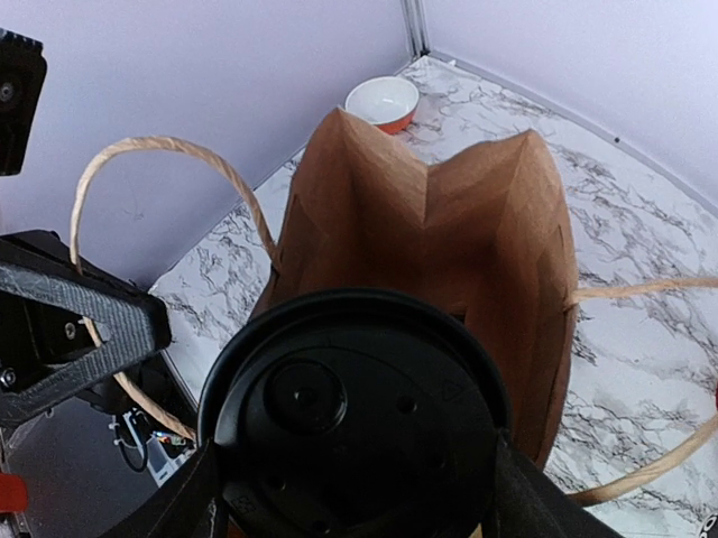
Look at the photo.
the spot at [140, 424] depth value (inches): 19.0
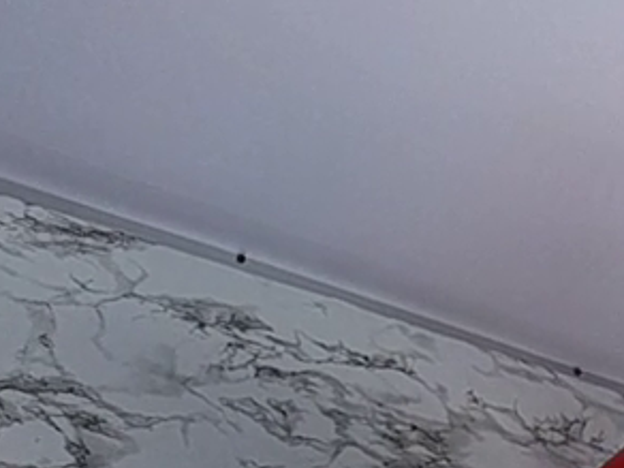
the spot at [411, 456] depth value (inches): 23.1
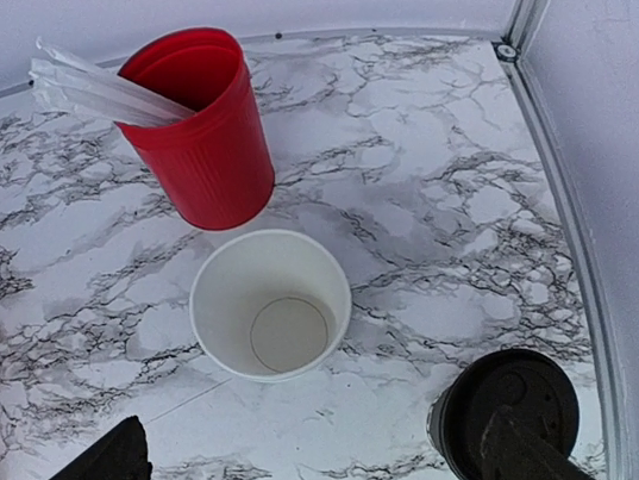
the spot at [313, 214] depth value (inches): 15.1
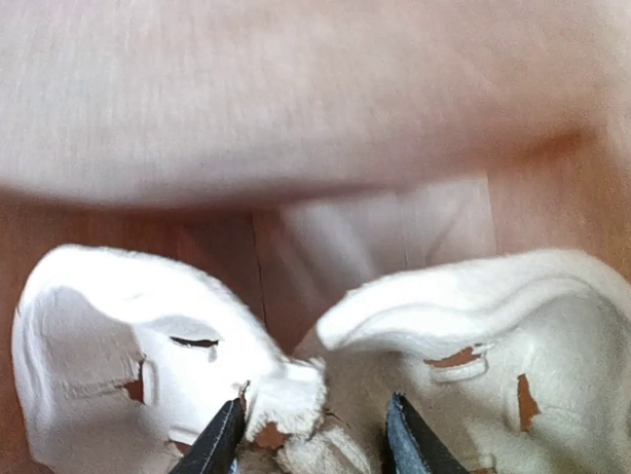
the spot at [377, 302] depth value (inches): 3.2
